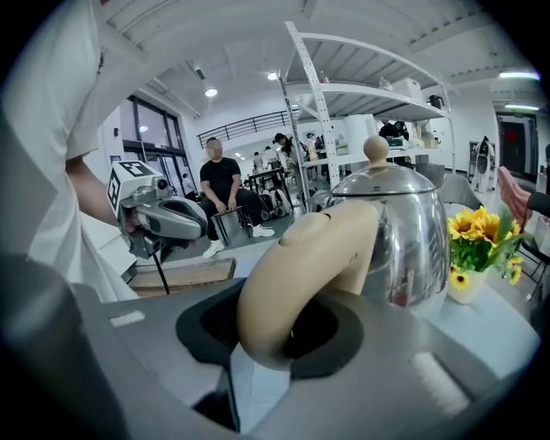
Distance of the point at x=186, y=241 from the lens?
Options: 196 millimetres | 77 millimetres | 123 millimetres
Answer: 196 millimetres
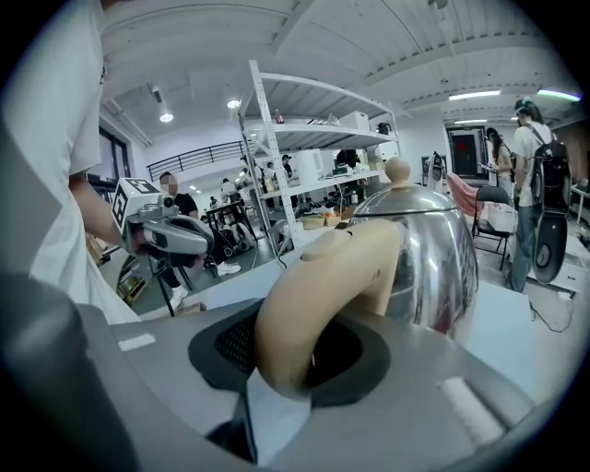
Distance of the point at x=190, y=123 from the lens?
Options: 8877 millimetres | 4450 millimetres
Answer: 4450 millimetres
